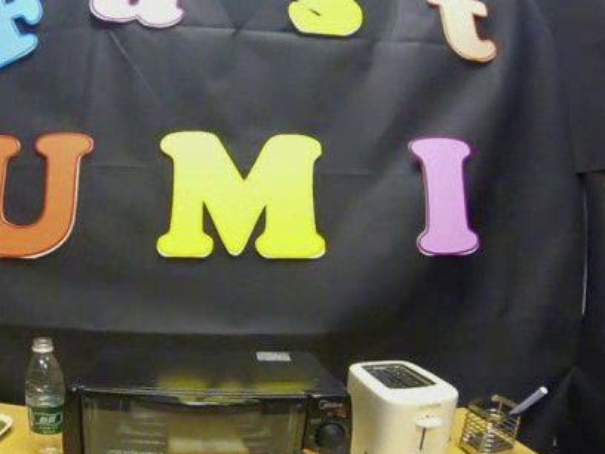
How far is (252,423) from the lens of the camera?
1.579 ft

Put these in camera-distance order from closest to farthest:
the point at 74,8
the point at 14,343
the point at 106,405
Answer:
the point at 106,405
the point at 14,343
the point at 74,8

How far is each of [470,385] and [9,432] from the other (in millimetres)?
909

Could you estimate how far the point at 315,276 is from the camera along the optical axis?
36.87 inches

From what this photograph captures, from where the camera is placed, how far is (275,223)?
3.082 ft

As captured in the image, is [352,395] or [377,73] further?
[377,73]

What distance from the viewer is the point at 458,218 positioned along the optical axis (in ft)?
3.254

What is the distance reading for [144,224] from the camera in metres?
0.882

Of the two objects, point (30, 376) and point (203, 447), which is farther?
point (30, 376)

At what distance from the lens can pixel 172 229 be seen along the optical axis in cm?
89.2

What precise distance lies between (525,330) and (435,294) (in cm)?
25.0

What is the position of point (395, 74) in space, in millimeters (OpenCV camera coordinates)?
(227, -393, 1031)

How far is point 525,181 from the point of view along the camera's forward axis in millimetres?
1026

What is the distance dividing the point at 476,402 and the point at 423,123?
0.668 meters

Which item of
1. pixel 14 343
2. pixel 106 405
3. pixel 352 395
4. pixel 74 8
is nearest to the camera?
pixel 106 405

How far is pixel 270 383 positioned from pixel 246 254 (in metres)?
0.435

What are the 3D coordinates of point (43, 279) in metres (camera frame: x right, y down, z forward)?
(-0.494, 0.113, 0.809)

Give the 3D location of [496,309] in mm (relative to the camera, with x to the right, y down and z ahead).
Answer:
(435, 193, 973)

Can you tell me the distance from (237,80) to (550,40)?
2.877 feet

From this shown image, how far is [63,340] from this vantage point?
79.6 centimetres

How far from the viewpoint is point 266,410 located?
478mm

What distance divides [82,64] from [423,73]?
0.765 meters

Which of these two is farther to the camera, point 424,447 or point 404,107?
point 404,107
